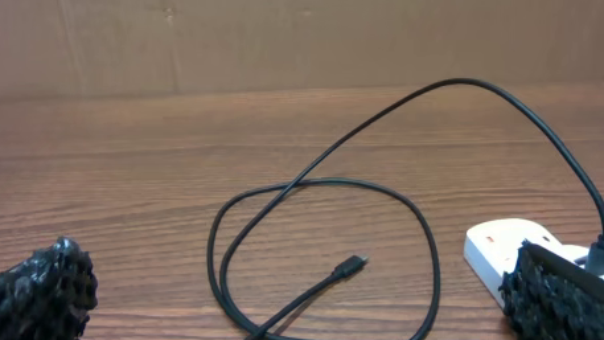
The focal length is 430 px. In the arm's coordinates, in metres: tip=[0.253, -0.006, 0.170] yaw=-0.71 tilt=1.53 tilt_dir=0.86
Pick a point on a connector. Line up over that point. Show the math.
Connector: at (353, 265)
Going straight down, the gripper lands: below the image
Offset right in the image ≈ 0.028 m
Offset up in the image ≈ 0.167 m
Image right, in the arm's axes = (cos(yaw), sin(yaw)) = (cos(-0.71), sin(-0.71)) = (0.758, -0.652)
Image up, in the arm's axes = (-sin(yaw), cos(yaw)) = (0.652, 0.758)
Move = offset right · image right + offset up · image up = 0.028 · (0.758, -0.652) + 0.167 · (0.652, 0.758) = (0.130, 0.108) m
Goal = tip + move = (0.253, -0.006) + (0.130, 0.108) = (0.383, 0.102) m
Length of the move = √(0.130² + 0.108²) = 0.169 m
Lined up before moving (within 0.02 m)? 0.169 ≥ 0.02, so no
